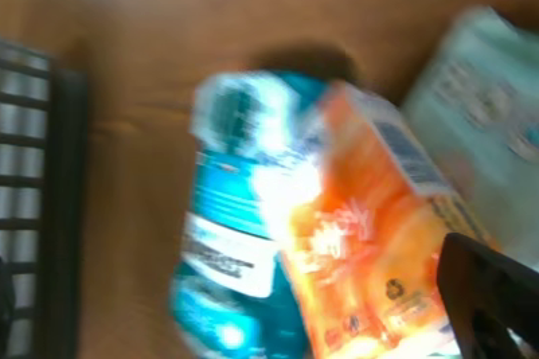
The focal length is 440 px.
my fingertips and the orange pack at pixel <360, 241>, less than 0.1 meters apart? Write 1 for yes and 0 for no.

1

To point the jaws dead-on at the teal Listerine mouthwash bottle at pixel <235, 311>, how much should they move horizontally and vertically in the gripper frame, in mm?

Right 9 millimeters; down 74 millimeters.

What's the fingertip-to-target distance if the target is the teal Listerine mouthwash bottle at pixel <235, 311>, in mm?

96 millimeters.

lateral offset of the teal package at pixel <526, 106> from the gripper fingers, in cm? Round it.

Right 8 centimeters.

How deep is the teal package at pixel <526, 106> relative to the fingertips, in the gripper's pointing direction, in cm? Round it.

4 centimeters.

